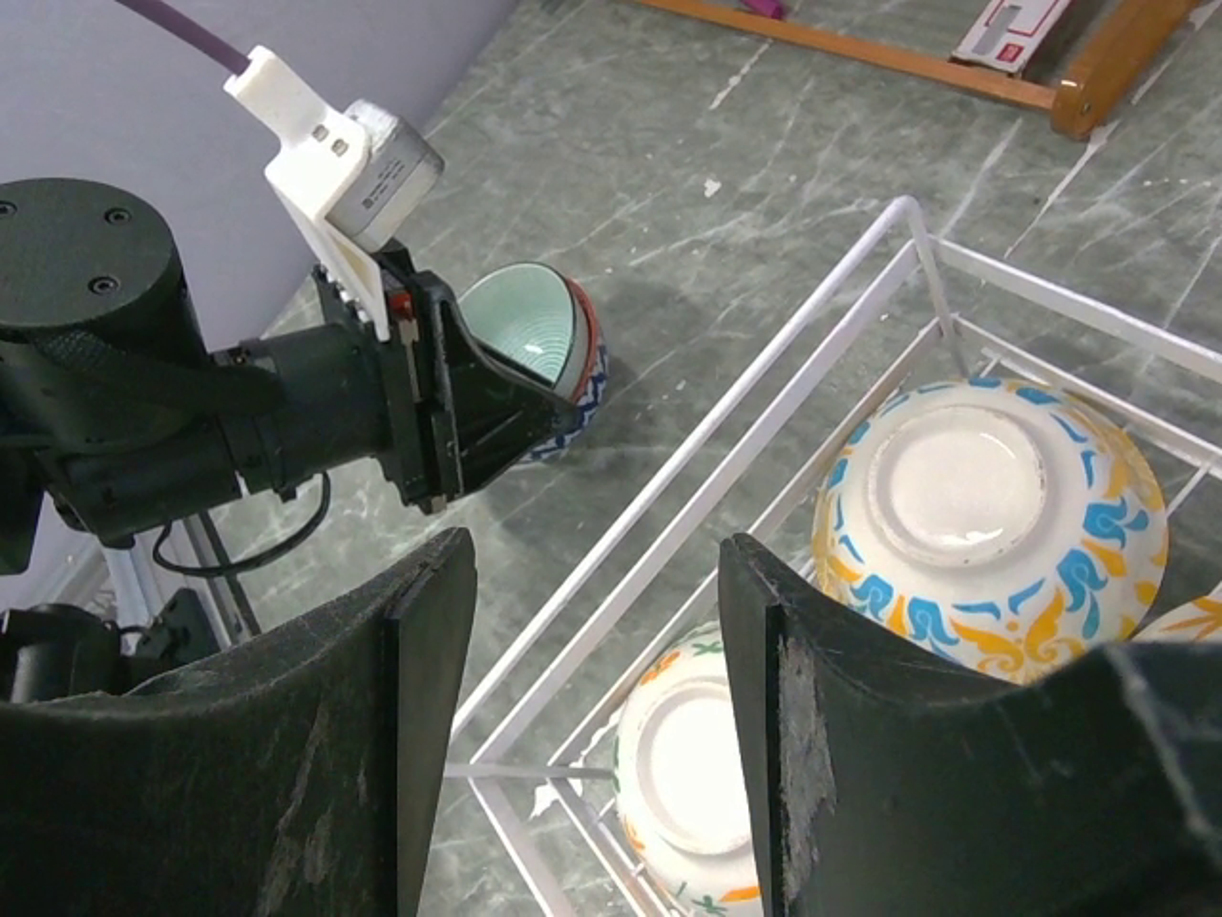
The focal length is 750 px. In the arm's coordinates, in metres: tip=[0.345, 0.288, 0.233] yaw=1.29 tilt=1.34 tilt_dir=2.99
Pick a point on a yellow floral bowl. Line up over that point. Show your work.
Yellow floral bowl: pixel (990, 516)
Where the gripper would land: (874, 675)
Gap right in the image ≈ 0.063 m
Gap up in the image ≈ 0.032 m
Image right, in the arm's axes = (cos(yaw), sin(yaw)) = (cos(1.29), sin(1.29)) = (0.277, 0.961)
Image up, in the arm's axes = (-sin(yaw), cos(yaw)) = (-0.961, 0.277)
Move = gap right × image right + gap up × image up = 0.063 × (0.277, 0.961) + 0.032 × (-0.961, 0.277) = (-0.013, 0.069) m
Goal = tip + move = (0.345, 0.288) + (-0.013, 0.069) = (0.332, 0.357) m
Distance to move = √((-0.013)² + 0.069²) = 0.070 m
Lined up to begin with (within 0.02 m)? 0.070 ≥ 0.02, so no
